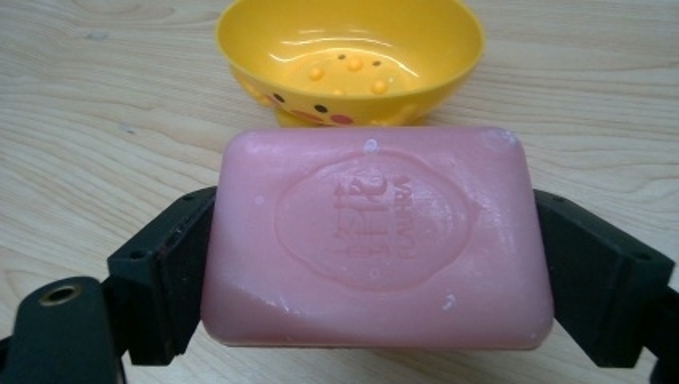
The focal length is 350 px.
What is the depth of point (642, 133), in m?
0.160
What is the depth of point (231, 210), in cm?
8.1
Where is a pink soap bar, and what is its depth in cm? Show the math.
Location: (375, 242)
Endpoints: (212, 238), (540, 238)
Size in pixels = 540 - 212 = 328 px
Real size ≈ 7.3 cm
Distance from the camera = focal length × real size / size in pixels = 350 × 7.3 / 328 = 7.8 cm
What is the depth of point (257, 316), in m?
0.072
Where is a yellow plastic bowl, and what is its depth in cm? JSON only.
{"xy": [345, 61], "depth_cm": 18.4}
